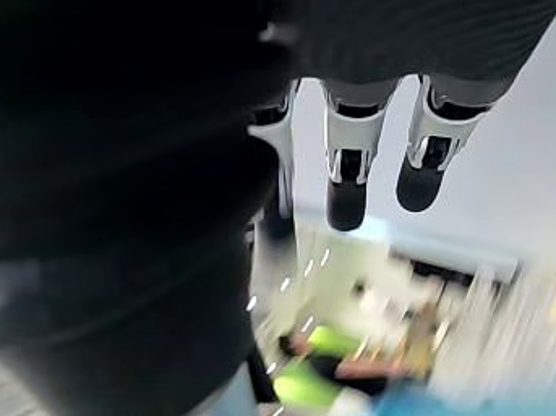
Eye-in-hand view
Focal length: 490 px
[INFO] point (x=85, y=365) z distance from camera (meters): 0.074
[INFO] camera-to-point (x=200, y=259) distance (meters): 0.078
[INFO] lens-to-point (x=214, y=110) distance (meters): 0.072
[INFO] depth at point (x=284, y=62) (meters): 0.068
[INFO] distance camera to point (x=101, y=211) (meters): 0.067
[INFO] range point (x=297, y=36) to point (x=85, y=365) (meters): 0.056
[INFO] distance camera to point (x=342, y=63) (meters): 0.074
